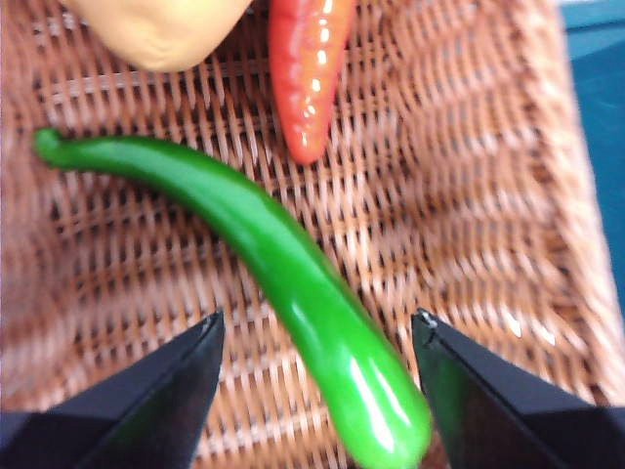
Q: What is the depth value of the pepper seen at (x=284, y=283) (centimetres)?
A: approximately 14.2 cm
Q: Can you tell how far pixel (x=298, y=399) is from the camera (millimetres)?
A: approximately 172 mm
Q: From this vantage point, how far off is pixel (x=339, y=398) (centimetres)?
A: approximately 14.0 cm
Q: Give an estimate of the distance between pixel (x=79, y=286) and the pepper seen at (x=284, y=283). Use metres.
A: approximately 0.077 m
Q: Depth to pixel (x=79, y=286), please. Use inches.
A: approximately 6.3 in
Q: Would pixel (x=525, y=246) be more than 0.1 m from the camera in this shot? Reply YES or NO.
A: YES
